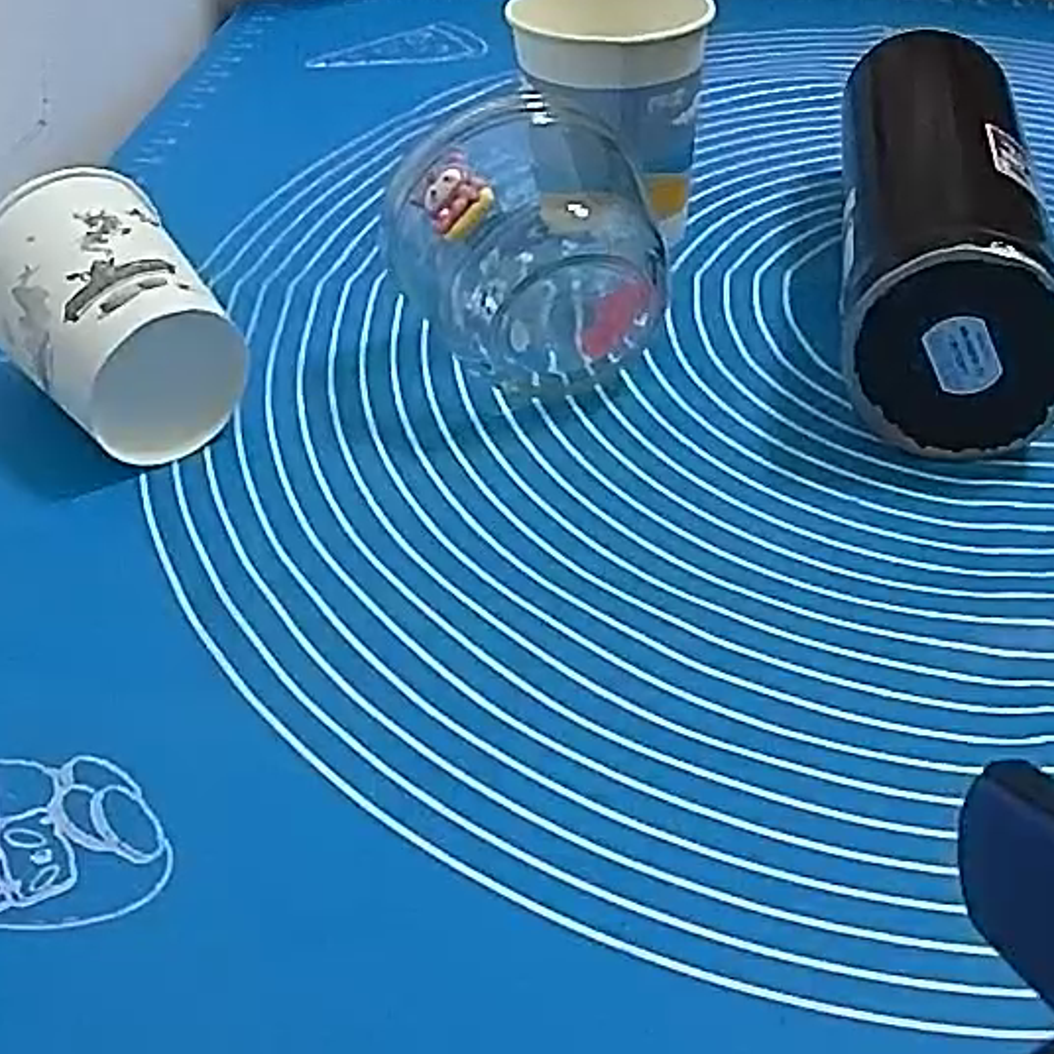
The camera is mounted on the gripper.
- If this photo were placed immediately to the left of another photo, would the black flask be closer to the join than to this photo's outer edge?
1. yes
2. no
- 1
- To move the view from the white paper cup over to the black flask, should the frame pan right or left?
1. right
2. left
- 1
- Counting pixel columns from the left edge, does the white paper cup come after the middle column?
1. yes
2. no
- 2
